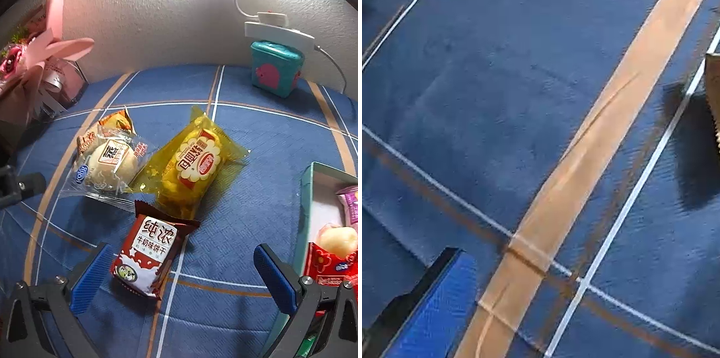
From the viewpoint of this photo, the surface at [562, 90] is 23.1 cm away.
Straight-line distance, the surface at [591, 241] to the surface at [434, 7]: 21.7 cm.
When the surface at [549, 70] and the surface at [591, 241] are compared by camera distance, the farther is the surface at [549, 70].
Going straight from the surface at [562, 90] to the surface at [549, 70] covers 1.8 cm.
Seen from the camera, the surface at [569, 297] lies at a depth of 19.3 cm.
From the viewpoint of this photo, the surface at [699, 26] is 21.7 cm away.
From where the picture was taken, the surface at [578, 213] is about 20.5 cm away.
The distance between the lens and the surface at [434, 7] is 29.1 cm.
